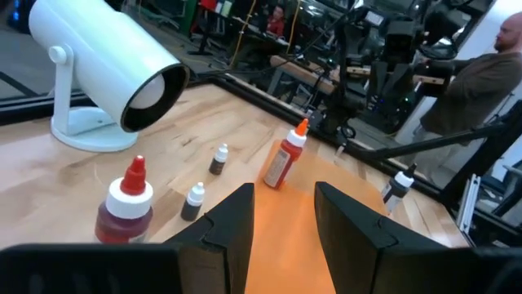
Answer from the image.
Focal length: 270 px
In the camera view, does sliding the orange-tipped bottle at (290, 149) away from the red bottle at (124, 217) mean moving it right or left?
=> Right
If the image is covered over from the bottom upward, is the orange-tipped bottle at (290, 149) hidden before the red bottle at (124, 217)?
=> No
Which side of the photo is the red bottle at (124, 217) on, right or left?
=> Left
Suppose one were moved onto the camera's line of sight to the other, both keeping their distances. Which of the red bottle at (124, 217) or the orange-tipped bottle at (290, 149) would do the blocking?
=> The red bottle
